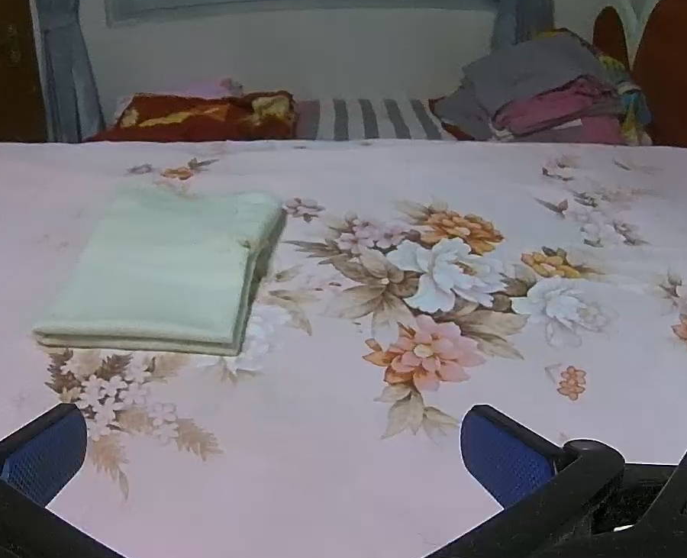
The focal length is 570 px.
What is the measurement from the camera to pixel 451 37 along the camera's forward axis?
209.8 centimetres

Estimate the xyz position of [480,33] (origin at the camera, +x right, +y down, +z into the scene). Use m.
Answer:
(0.568, -0.969, 2.088)

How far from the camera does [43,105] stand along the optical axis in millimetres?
2067

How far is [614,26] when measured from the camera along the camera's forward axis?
1.823 m

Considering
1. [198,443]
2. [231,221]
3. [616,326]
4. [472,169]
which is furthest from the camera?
[472,169]

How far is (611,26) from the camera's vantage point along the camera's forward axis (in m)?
1.845

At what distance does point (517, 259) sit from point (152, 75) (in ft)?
6.533

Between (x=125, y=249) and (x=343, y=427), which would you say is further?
(x=125, y=249)

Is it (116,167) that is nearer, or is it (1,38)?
(116,167)

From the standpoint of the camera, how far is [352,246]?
0.590 metres

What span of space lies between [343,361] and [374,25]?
1952 millimetres

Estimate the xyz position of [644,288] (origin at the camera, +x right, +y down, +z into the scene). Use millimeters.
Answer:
(313, 10, 532)

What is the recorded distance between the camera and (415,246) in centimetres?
59.6

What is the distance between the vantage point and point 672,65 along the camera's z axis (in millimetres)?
1484

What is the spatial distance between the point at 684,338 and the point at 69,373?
0.536 meters

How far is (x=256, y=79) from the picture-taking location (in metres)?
2.164

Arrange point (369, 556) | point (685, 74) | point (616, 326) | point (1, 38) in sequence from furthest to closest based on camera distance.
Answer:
1. point (1, 38)
2. point (685, 74)
3. point (616, 326)
4. point (369, 556)

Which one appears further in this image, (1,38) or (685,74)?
(1,38)

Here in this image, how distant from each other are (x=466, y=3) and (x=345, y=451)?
7.000 feet

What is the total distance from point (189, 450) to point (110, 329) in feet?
0.457

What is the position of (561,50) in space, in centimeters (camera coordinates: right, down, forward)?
(75.8, -76.2, 172.8)

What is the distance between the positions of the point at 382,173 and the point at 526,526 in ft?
2.359

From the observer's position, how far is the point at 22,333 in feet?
1.471
